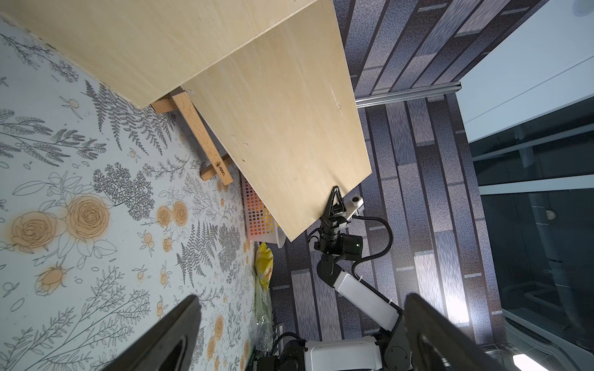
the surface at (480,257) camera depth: 85.2 centimeters
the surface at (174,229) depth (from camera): 32.7 centimeters
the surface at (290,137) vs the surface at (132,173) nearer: The surface at (132,173)
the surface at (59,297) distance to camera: 17.1 centimeters
